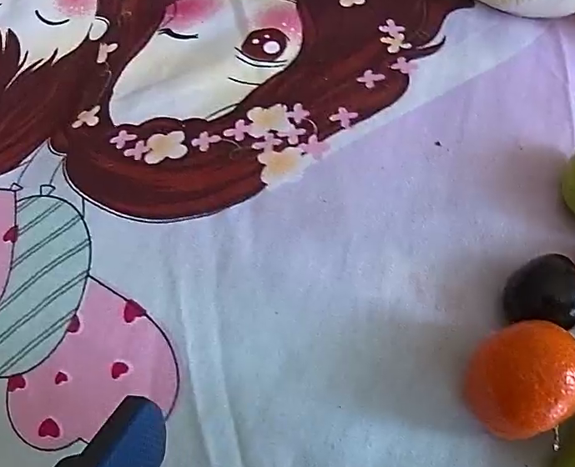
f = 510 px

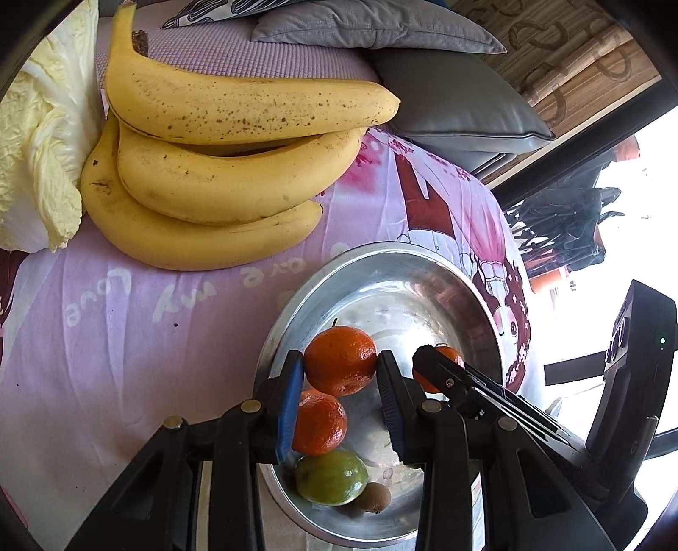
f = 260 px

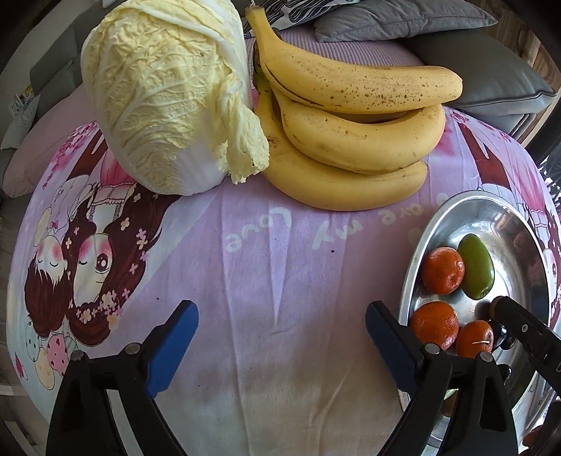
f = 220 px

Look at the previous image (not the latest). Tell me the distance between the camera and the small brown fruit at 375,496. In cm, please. 14.0 centimetres
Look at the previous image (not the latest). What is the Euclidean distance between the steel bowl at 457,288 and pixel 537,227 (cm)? 102.8 centimetres
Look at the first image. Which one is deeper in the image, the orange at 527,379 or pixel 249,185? pixel 249,185
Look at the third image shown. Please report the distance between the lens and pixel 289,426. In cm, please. 11.3 centimetres
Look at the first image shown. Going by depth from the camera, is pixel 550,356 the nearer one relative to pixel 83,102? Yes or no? yes
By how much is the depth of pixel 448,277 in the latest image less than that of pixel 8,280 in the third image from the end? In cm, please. 5.8 centimetres
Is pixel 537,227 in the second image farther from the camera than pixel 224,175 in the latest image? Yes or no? yes
